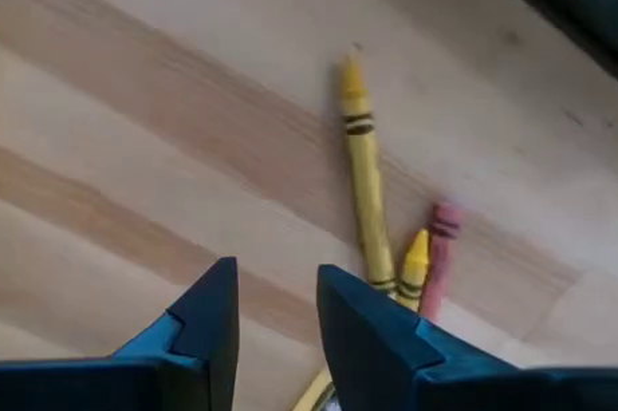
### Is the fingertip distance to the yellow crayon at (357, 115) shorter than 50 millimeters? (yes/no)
no

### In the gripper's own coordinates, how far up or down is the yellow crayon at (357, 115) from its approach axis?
33 millimeters up

